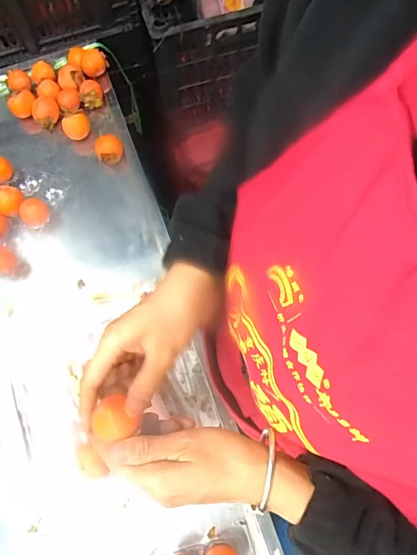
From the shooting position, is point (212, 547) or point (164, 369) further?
point (212, 547)

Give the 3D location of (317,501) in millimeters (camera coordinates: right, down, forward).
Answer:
(75, 159, 293)

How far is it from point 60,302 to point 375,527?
1.554 feet

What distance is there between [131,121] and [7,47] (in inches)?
12.08

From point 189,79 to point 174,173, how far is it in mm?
250

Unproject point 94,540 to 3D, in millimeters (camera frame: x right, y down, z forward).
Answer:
(-151, 340, 512)

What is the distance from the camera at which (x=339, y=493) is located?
29.4 centimetres

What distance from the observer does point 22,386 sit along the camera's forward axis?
539mm

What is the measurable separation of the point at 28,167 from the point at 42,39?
253 millimetres

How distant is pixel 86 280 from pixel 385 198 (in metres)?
0.499

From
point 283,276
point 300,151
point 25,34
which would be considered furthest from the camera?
point 25,34

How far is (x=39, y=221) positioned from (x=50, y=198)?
0.062 metres

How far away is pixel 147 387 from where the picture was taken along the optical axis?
0.340 meters

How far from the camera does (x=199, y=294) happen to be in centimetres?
34.5

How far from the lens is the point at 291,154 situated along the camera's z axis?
9.21 inches

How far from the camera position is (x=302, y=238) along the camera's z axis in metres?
0.235

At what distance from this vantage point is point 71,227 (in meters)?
0.612

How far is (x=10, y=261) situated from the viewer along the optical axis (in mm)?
564

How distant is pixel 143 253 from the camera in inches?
23.58

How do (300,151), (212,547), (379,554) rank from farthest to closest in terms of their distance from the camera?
(212,547), (379,554), (300,151)

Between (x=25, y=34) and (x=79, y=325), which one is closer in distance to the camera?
(x=79, y=325)

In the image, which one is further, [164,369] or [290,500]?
[164,369]

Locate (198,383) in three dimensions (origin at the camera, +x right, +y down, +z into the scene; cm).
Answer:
(-1.8, 14.5, 55.2)
